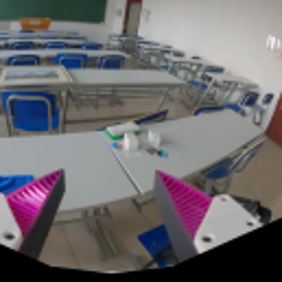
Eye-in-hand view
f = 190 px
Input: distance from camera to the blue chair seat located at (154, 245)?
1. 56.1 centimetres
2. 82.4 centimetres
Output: 2
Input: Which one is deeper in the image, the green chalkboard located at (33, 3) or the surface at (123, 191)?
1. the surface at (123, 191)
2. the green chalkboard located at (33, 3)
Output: 2
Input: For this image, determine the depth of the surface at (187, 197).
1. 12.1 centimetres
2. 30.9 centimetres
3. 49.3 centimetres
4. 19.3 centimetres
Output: 1
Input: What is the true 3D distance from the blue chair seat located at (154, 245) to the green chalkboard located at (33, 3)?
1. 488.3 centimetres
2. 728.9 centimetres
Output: 2
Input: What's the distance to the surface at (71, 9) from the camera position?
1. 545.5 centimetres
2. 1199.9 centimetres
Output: 1
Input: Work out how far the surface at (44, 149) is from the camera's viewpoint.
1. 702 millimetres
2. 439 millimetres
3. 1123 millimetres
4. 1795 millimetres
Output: 1
